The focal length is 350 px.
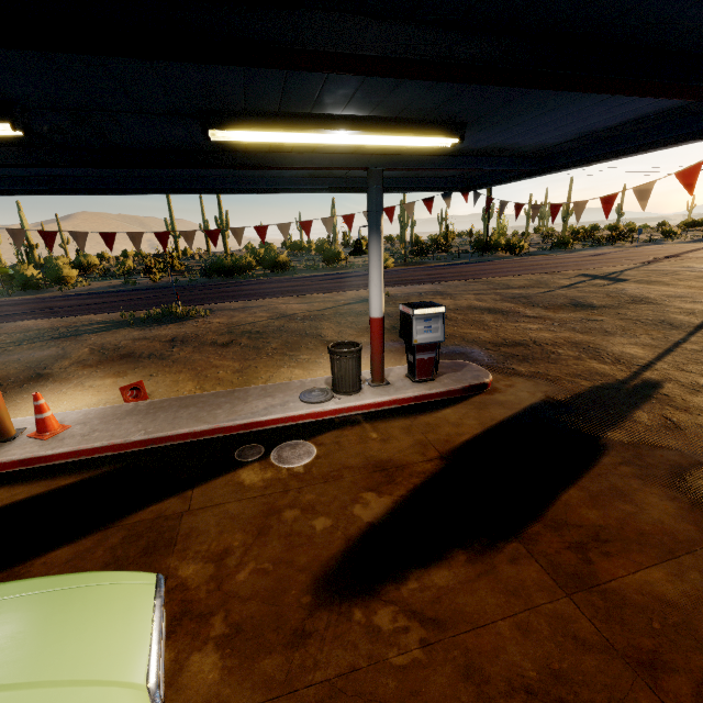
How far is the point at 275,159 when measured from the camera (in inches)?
211

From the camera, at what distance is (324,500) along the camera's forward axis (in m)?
4.29

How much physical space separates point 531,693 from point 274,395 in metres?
5.30

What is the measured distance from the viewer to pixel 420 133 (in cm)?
422

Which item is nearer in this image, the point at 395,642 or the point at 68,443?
the point at 395,642

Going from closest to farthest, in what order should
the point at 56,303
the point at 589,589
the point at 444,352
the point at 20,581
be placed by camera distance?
the point at 20,581 → the point at 589,589 → the point at 444,352 → the point at 56,303

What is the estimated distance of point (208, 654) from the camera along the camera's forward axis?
2.73 metres

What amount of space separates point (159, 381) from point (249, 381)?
81.5 inches

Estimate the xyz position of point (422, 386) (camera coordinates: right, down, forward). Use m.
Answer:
(1.39, 0.68, 6.90)

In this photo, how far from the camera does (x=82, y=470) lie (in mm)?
5031

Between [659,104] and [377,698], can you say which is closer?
[377,698]

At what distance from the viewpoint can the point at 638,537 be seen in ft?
12.1

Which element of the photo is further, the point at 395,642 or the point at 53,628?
the point at 395,642

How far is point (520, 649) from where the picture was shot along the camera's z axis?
106 inches

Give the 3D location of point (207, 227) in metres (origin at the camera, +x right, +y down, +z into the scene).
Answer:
(-26.38, -22.57, 64.19)

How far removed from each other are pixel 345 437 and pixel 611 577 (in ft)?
11.5

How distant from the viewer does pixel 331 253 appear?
1158 inches

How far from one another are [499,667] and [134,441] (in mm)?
5366

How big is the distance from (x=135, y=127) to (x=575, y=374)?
8746mm

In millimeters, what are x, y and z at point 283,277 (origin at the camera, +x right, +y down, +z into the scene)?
(-4718, -5178, 24547)

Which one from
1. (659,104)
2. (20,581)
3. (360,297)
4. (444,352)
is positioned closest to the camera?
(20,581)

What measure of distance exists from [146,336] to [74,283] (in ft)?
60.1

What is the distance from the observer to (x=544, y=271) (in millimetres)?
20047
